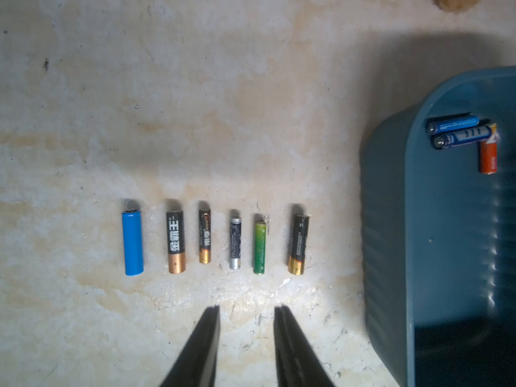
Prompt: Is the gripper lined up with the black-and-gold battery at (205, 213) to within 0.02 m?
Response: no

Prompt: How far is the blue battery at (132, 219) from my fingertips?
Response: 0.126 m

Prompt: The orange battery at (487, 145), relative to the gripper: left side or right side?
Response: right

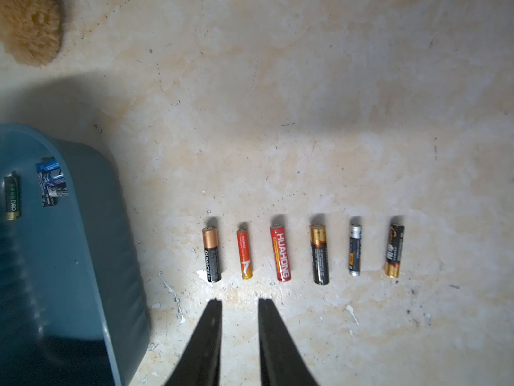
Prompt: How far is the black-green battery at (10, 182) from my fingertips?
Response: 0.276 m

